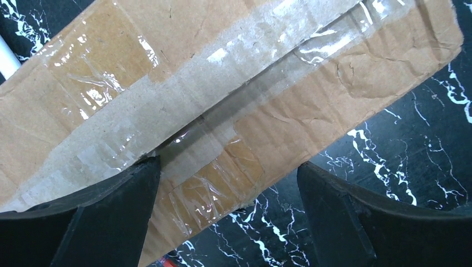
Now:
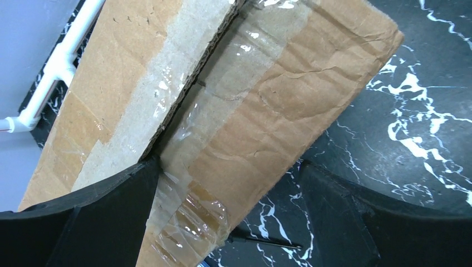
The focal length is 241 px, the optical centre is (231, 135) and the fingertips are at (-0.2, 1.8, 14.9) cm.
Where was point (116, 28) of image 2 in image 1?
out of view
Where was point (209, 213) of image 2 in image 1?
[243, 172]
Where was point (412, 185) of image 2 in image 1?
[342, 158]
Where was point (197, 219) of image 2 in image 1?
[228, 176]
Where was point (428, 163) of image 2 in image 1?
[355, 141]
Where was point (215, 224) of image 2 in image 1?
[247, 183]
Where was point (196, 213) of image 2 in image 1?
[228, 171]
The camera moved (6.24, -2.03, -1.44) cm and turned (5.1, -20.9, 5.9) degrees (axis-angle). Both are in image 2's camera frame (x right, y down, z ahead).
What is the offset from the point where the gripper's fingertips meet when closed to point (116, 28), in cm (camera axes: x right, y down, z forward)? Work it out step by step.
Same point in image 1: out of view, so can't triangulate
Depth: about 12.0 cm
Right of the camera = (x - centre x) * depth / focal length = (116 - 231) * 12.0 / 241 = -5.7 cm
Down from the camera = (y - centre y) * depth / focal length = (28 - 135) * 12.0 / 241 = -5.3 cm
Offset = (right, down, depth) - fingertips = (-5.7, -5.3, 12.0) - (-0.2, 1.8, 14.9) = (-5.5, -7.1, -2.9) cm
If I closed now, would that point be between the fingertips? no
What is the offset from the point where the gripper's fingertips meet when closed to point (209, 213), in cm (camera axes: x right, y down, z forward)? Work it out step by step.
Same point in image 1: (243, 172)
Lens distortion: small
Without the rotation = (243, 172) rotated by (-5.1, 20.9, -5.9) degrees = (344, 193)
Shift in x = 344 - 209 = 135 px
Pixels from centre = 344 - 231 = 113 px
Depth = (focal length * move right - pixels from centre * move ahead) / shift = (241 * 6.24 - 113 * (-1.44)) / 135 = (1503.84 - (-162.72)) / 135 = 1666.56 / 135 = 12.3 cm
Right of the camera = (x - centre x) * depth / focal length = (209 - 231) * 12.3 / 241 = -1.1 cm
Down from the camera = (y - centre y) * depth / focal length = (213 - 135) * 12.3 / 241 = 4.0 cm
Offset = (right, down, depth) - fingertips = (-1.1, 4.0, 12.3) - (-0.2, 1.8, 14.9) = (-0.9, 2.2, -2.6) cm
If I closed now, would that point be between the fingertips? maybe
